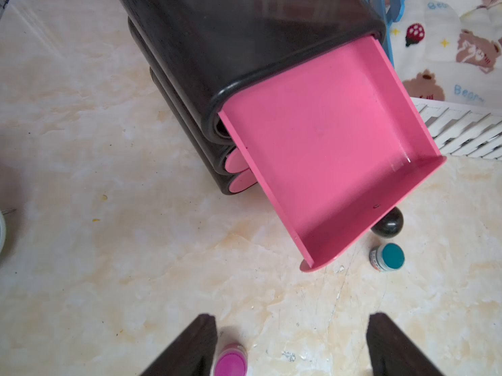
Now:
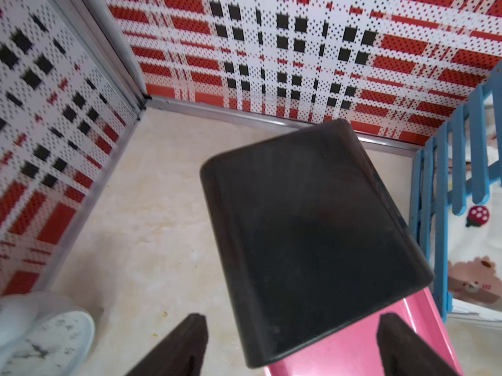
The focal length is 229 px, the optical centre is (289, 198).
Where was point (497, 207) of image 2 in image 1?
[430, 25]
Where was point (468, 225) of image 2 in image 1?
[407, 44]
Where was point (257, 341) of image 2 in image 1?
[207, 75]
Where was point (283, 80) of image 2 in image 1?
out of view
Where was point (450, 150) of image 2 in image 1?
out of view
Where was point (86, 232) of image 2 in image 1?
out of view
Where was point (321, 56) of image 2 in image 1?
out of view
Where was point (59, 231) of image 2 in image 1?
out of view
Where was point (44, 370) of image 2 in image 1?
out of view
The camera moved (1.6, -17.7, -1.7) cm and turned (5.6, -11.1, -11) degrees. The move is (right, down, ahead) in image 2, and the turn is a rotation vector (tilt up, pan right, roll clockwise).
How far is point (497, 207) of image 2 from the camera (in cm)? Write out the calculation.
Same point in image 1: (430, 25)
Lens distortion: small, but non-square pixels can throw off triangulation
Estimated depth ≈ 33.5 cm
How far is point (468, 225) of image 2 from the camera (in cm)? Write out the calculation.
Same point in image 1: (407, 44)
Lens distortion: small, but non-square pixels can throw off triangulation
Estimated depth ≈ 33.3 cm
